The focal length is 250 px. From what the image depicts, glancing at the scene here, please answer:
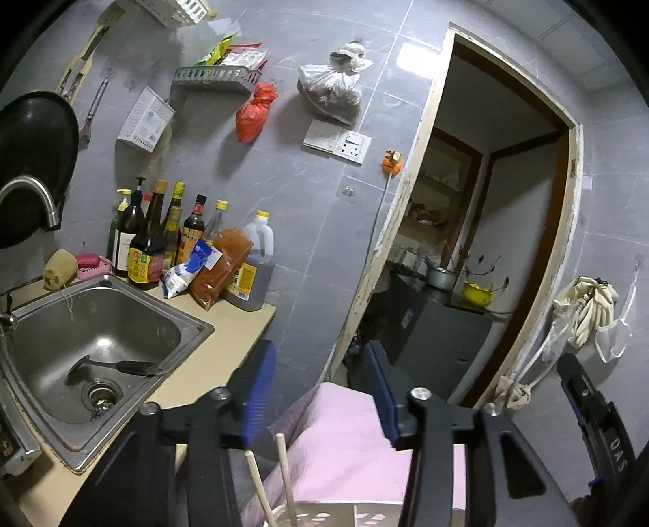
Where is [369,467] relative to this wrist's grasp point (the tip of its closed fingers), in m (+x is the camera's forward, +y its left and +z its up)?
(0.153, -0.071, -0.232)

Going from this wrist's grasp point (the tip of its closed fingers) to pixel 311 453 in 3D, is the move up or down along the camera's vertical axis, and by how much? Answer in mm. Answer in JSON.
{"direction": "down", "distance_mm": 207}

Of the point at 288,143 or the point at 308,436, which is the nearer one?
the point at 308,436

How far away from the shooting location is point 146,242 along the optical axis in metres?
0.47

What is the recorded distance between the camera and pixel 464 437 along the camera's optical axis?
0.209ft

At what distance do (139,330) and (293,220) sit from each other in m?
0.49

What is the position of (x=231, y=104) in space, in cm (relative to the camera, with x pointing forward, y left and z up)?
(58.1, 27.0, 53.9)

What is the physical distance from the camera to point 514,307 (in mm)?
1011

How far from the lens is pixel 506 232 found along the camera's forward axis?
4.040ft

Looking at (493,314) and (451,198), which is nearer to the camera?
(493,314)

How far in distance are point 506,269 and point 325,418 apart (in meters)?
1.37

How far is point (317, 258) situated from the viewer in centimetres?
68.5

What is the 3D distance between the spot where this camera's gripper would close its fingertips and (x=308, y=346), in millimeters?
644

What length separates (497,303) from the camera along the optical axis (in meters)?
1.16

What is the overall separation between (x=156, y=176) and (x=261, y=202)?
0.38 m

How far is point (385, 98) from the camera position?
1.827 ft

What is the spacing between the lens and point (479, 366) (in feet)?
3.68

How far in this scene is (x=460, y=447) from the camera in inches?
14.22

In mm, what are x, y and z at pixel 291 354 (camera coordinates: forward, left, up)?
(762, 90, -228)

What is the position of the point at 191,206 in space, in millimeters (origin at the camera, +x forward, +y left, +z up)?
(660, 390, 230)

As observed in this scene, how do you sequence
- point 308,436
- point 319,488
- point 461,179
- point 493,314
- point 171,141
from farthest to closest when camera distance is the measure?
point 461,179 > point 493,314 > point 171,141 > point 308,436 > point 319,488

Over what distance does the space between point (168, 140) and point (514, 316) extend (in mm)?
1443

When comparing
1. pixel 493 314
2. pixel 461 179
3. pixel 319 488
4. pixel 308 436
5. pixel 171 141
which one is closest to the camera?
pixel 319 488

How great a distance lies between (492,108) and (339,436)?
203.5 centimetres

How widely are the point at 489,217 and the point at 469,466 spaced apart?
189.6 centimetres

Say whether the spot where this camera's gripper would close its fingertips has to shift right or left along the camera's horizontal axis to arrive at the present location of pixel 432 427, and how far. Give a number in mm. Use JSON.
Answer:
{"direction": "right", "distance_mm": 33}

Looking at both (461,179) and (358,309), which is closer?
(358,309)
